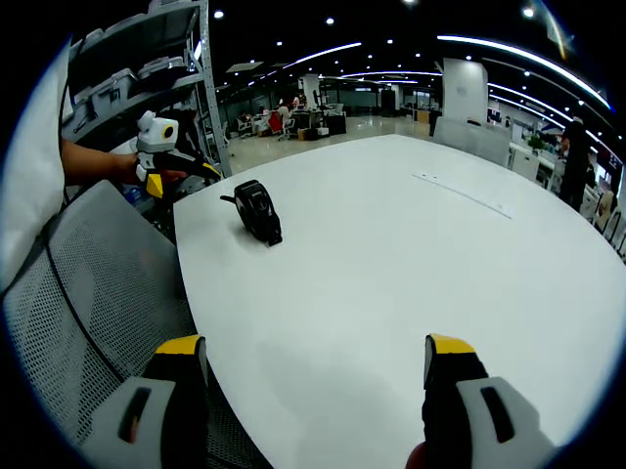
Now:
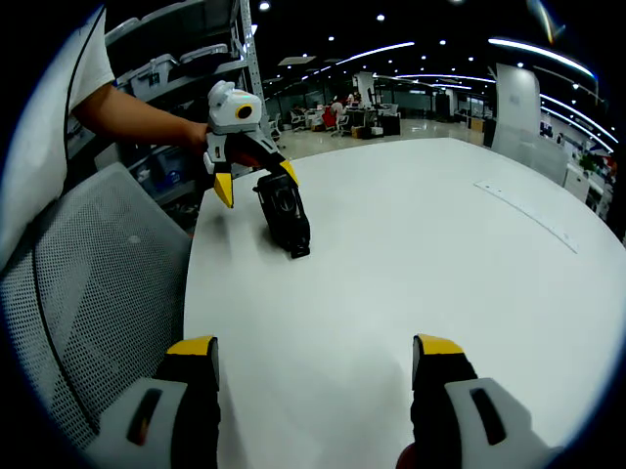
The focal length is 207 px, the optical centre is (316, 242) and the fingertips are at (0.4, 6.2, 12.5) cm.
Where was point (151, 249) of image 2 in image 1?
[143, 258]
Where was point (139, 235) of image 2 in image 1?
[131, 246]
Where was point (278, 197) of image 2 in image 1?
[255, 200]
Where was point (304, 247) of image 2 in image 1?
[277, 237]
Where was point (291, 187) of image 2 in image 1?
[263, 191]
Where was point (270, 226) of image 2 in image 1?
[246, 223]
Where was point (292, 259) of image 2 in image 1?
[270, 247]
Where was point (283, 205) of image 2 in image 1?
[259, 206]
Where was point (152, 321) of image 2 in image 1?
[155, 322]
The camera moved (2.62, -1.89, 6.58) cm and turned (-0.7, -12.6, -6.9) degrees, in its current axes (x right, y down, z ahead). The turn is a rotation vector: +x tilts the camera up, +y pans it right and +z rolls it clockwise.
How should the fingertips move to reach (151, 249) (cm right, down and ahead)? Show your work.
Same point in image 1: (143, 258)
Lens distortion: significant, but it mostly cancels in the depth
Corrected for the turn = (143, 258) rotated by (0.7, 12.6, 6.9) degrees = (209, 238)
Shift in x = 209 - 151 = 58 px
Pixels from centre = 209 - 316 = -107 px
Depth = (focal length · move right - pixels from centre · move ahead) / shift = (207 · 2.62 - (-107) · 6.58) / 58 = (542.34 - (-704.06)) / 58 = 1246.4 / 58 = 21.5 cm
Right of the camera ≈ -22.4 cm
Down from the camera ≈ 1.0 cm
From the fingertips = (right, down, depth) - fingertips = (-22.4, 1.0, 21.5) - (0.4, 6.2, 12.5) = (-22.8, -5.2, 9.0) cm
Between the fingers? no
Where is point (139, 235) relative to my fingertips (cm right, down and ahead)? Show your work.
Same point in image 1: (131, 246)
Lens distortion: significant, but it mostly cancels in the depth
Corrected for the turn = (131, 246) rotated by (0.7, 12.6, 6.9) degrees = (201, 227)
Shift in x = 201 - 139 = 62 px
Pixels from centre = 201 - 316 = -115 px
Depth = (focal length · move right - pixels from centre · move ahead) / shift = (207 · 2.62 - (-115) · 6.58) / 62 = (542.34 - (-756.7)) / 62 = 1299.04 / 62 = 21.0 cm
Right of the camera ≈ -24.6 cm
Down from the camera ≈ -0.9 cm
From the fingertips = (right, down, depth) - fingertips = (-24.6, -0.9, 21.0) - (0.4, 6.2, 12.5) = (-25.0, -7.1, 8.5) cm
Between the fingers? no
